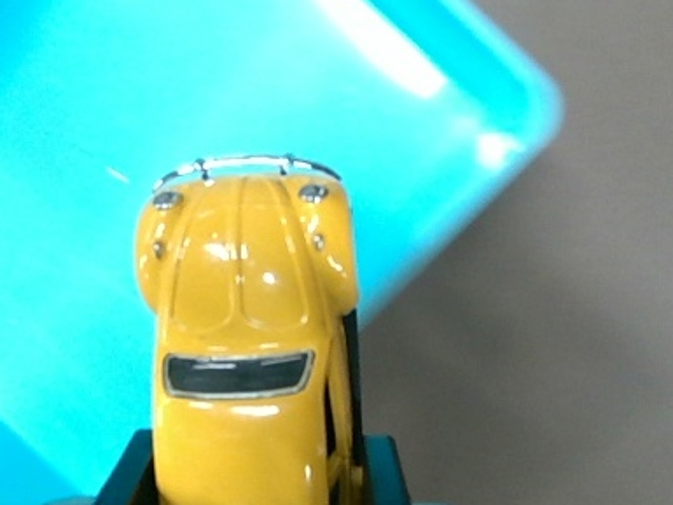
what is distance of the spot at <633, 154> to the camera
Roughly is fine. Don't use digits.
thirty-one centimetres
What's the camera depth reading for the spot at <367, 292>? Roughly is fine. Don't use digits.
thirty-four centimetres
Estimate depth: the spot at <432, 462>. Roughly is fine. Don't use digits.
thirty-five centimetres
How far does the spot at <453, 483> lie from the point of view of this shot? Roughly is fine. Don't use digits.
thirty-five centimetres
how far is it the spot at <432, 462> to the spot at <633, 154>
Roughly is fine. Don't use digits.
eighteen centimetres
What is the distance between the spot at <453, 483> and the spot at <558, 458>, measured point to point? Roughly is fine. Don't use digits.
five centimetres
